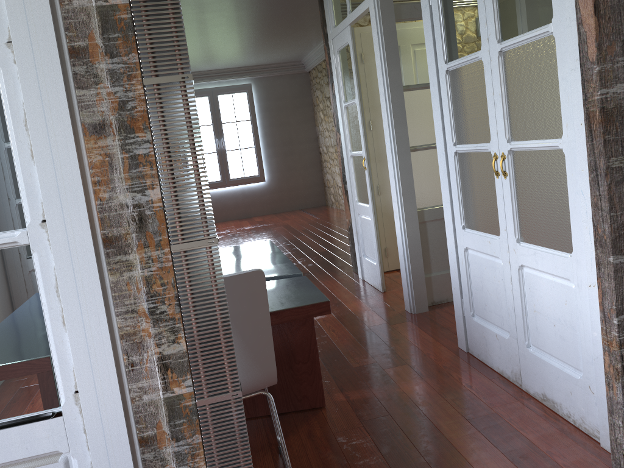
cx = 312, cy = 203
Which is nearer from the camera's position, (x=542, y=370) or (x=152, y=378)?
(x=152, y=378)

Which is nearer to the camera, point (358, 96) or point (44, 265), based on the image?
point (44, 265)

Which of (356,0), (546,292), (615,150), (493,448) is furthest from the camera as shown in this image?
(356,0)

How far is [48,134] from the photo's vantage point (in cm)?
126

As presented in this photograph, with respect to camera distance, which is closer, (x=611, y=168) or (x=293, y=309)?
(x=611, y=168)

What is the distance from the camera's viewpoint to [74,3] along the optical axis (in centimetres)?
124

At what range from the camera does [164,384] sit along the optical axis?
1.35m

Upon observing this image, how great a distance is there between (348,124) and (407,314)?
1.76 metres

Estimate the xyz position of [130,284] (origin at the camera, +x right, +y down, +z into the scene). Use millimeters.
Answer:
(-442, 197, 1310)

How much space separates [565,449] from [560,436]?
0.31 feet

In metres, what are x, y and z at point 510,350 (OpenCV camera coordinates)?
(0.97, 0.71, 2.63)

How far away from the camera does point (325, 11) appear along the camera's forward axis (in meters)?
4.79

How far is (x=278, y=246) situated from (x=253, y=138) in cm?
411

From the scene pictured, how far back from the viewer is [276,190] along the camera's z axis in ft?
36.6

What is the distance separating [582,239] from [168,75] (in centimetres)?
159

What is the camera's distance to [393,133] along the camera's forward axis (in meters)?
3.73

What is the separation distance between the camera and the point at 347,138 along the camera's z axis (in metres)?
4.77

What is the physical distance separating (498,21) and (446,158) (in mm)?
835

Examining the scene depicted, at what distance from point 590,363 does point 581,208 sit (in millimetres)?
609

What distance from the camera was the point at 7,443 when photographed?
130 cm

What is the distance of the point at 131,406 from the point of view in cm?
136

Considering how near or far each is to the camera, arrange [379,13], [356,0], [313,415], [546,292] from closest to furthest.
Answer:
[546,292], [313,415], [379,13], [356,0]

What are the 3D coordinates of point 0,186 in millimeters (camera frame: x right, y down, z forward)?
(-730, -40, 1266)
